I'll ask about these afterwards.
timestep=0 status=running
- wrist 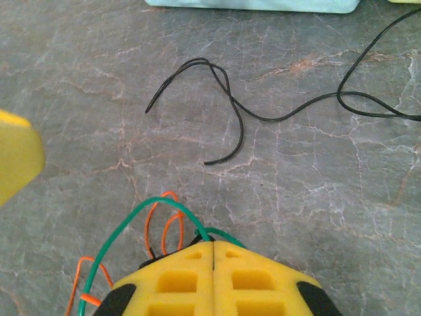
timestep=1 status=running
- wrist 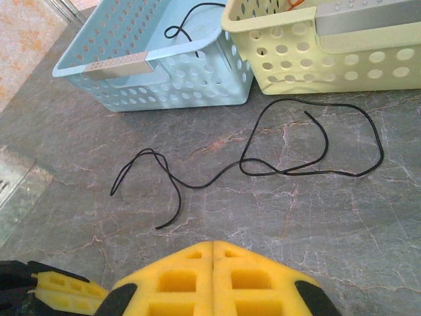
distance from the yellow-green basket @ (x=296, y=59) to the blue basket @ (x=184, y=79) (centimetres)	9.6
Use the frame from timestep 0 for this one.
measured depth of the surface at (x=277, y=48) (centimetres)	18.6
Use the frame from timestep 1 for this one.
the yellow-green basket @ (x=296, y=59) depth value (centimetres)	18.4
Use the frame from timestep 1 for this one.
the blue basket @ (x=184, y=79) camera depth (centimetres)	23.0
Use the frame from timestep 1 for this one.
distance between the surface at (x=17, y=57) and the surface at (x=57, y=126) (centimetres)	32.1
